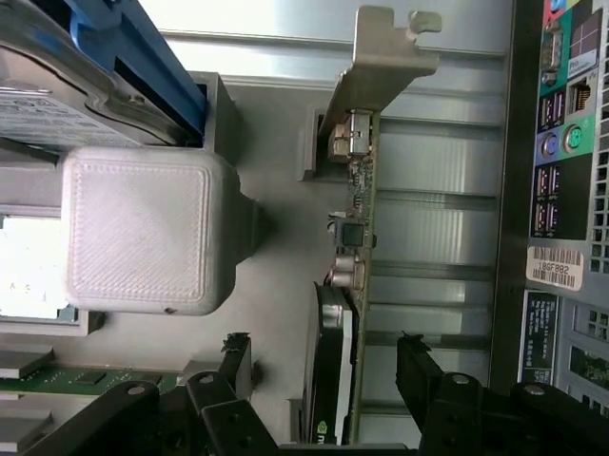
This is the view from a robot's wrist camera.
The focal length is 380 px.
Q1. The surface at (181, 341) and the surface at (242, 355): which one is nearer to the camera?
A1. surface at (242, 355)

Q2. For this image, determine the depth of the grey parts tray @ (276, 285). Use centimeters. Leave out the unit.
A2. 20.5

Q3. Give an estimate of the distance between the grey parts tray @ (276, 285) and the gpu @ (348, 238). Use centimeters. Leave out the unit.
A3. 8.5

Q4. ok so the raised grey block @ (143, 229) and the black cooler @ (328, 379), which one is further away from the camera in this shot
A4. black cooler

